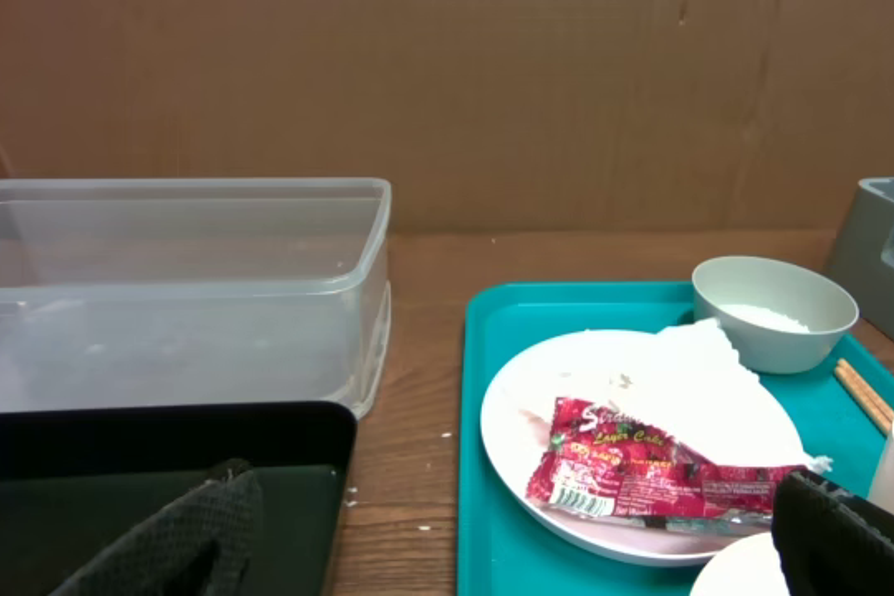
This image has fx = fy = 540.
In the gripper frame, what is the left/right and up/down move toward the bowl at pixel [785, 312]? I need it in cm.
Right 21.8 cm / down 13.0 cm
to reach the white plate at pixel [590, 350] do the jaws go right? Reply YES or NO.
YES
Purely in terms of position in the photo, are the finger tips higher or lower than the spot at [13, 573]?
Higher
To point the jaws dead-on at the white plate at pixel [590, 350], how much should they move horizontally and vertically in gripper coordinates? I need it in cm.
Right 5.0 cm / down 12.9 cm
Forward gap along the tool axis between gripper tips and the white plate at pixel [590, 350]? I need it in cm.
25.9 cm
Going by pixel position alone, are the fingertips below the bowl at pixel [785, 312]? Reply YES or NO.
YES
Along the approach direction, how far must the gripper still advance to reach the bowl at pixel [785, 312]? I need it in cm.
32.1 cm
